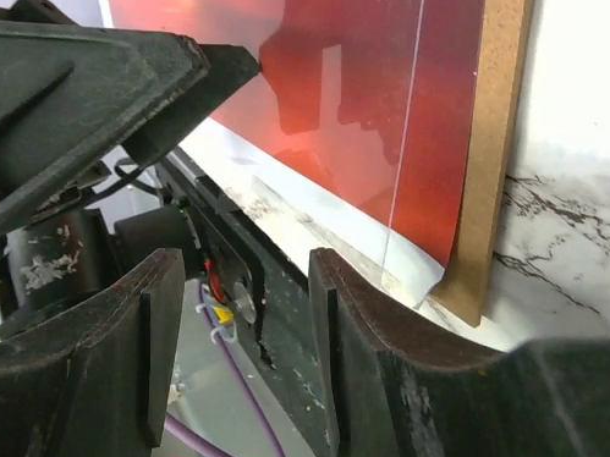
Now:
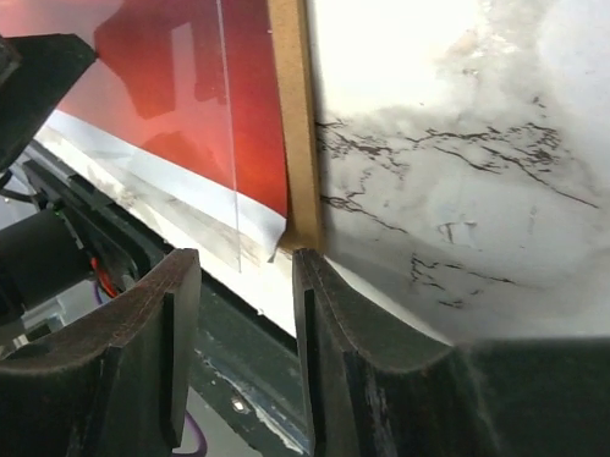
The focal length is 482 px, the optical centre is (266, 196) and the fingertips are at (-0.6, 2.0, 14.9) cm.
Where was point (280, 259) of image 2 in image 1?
[427, 307]
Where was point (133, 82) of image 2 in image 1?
[285, 98]
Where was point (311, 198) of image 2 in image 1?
[483, 253]
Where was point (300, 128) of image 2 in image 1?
[488, 179]
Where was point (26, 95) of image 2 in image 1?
[187, 99]
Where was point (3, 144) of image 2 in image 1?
[157, 141]
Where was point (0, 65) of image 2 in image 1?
[192, 71]
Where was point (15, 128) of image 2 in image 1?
[171, 128]
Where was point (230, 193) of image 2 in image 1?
[382, 228]
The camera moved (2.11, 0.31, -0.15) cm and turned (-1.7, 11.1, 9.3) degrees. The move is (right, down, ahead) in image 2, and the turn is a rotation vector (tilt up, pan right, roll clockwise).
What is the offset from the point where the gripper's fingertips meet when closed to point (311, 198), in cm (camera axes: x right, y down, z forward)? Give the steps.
Same point in image 1: (483, 253)
Lens distortion: small
Corrected for the turn = (483, 253) rotated by (1.7, -11.1, -9.3) degrees = (383, 209)
Parallax in x = 383 - 311 = 72 px
Pixels from centre = 383 - 266 = 117 px
Depth = (focal length * move right - pixels from centre * move ahead) / parallax = (482 * 2.11 - 117 * (-0.15)) / 72 = (1017.02 - (-17.55)) / 72 = 1034.57 / 72 = 14.4 cm
Right of the camera = (x - centre x) * depth / focal length = (311 - 266) * 14.4 / 482 = 1.3 cm
Down from the camera = (y - centre y) * depth / focal length = (198 - 196) * 14.4 / 482 = 0.1 cm
From the fingertips = (right, down, depth) - fingertips = (1.3, 0.1, 14.4) - (-0.6, 2.0, 14.9) = (1.9, -1.9, -0.5) cm
Between the fingers? maybe
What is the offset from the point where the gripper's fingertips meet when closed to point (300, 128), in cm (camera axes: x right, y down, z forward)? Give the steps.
Same point in image 1: (488, 179)
Lens distortion: small
Corrected for the turn = (488, 179) rotated by (1.7, -11.1, -9.3) degrees = (377, 140)
Parallax in x = 377 - 300 = 77 px
Pixels from centre = 377 - 266 = 111 px
Depth = (focal length * move right - pixels from centre * move ahead) / parallax = (482 * 2.11 - 111 * (-0.15)) / 77 = (1017.02 - (-16.65)) / 77 = 1033.67 / 77 = 13.4 cm
Right of the camera = (x - centre x) * depth / focal length = (300 - 266) * 13.4 / 482 = 0.9 cm
Down from the camera = (y - centre y) * depth / focal length = (128 - 196) * 13.4 / 482 = -1.9 cm
From the fingertips = (right, down, depth) - fingertips = (0.9, -1.9, 13.4) - (-0.6, 2.0, 14.9) = (1.5, -3.9, -1.5) cm
Between the fingers? no
